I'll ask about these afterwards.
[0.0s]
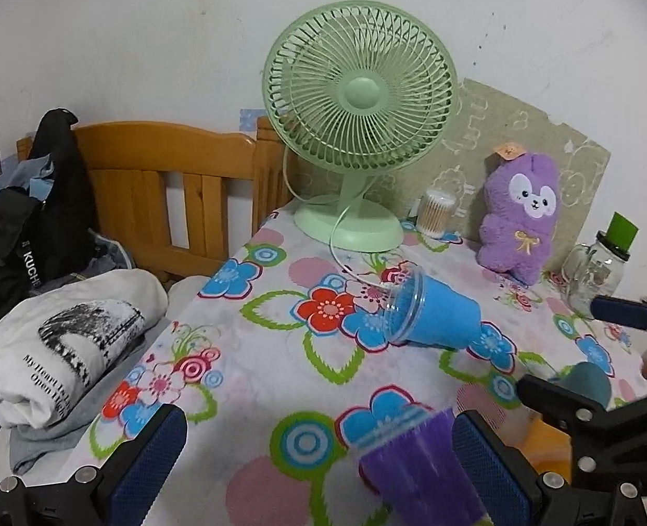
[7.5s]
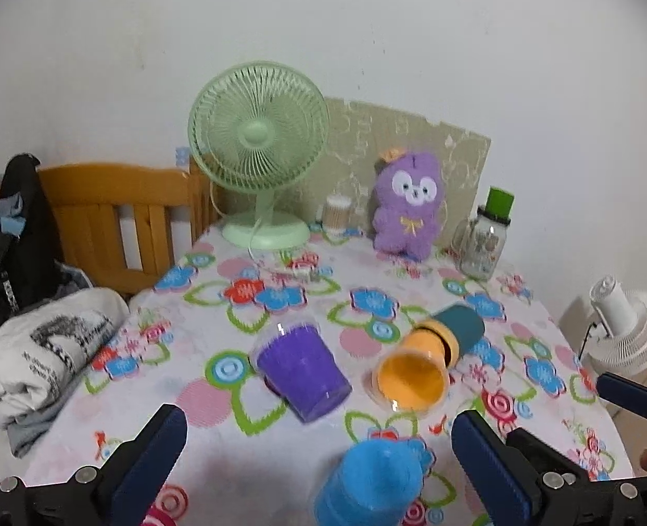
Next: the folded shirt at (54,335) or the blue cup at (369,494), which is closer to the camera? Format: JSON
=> {"value": "blue cup"}
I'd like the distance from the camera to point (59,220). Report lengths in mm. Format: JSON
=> {"value_mm": 688}
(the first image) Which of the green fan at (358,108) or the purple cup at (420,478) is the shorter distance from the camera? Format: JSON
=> {"value": "purple cup"}
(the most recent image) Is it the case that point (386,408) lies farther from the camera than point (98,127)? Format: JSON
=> {"value": false}
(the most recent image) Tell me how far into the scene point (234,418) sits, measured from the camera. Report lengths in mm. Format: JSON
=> {"value_mm": 261}
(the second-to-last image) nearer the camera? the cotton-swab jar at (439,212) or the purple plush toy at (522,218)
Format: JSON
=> {"value": "purple plush toy"}
